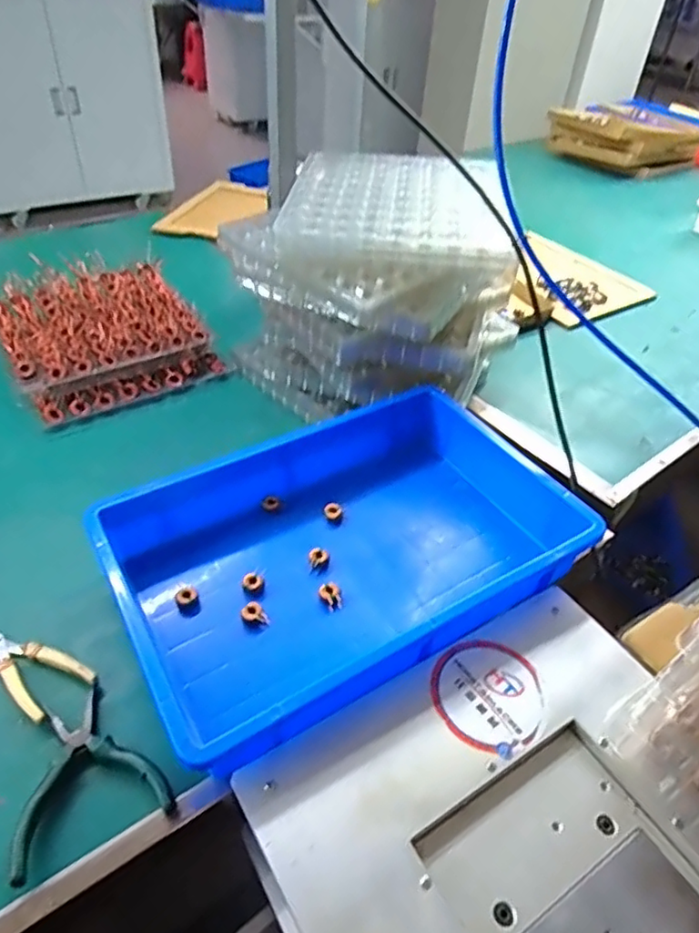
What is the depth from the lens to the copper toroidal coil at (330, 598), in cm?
61.5
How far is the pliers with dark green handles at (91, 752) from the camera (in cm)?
46.8
